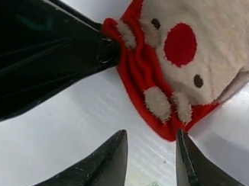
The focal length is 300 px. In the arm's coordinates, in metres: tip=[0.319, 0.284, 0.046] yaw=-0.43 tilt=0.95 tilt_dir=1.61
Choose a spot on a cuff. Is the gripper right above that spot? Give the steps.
Cuff: at (140, 85)
Where the gripper would land: (165, 135)
Gap right in the picture ≈ -0.017 m
Gap up in the picture ≈ 0.027 m
Picture right, in the arm's axes = (cos(yaw), sin(yaw)) = (cos(-0.43), sin(-0.43)) = (0.909, -0.417)
Picture up, in the arm's axes = (-sin(yaw), cos(yaw)) = (0.417, 0.909)
Move = gap right × picture right + gap up × picture up = -0.017 × (0.909, -0.417) + 0.027 × (0.417, 0.909) = (-0.004, 0.032) m
New position = tip + move = (0.319, 0.284) + (-0.004, 0.032) = (0.315, 0.316) m
Distance to move = √((-0.004)² + 0.032²) = 0.032 m
Lined up (within 0.02 m)? 0.032 ≥ 0.02, so no
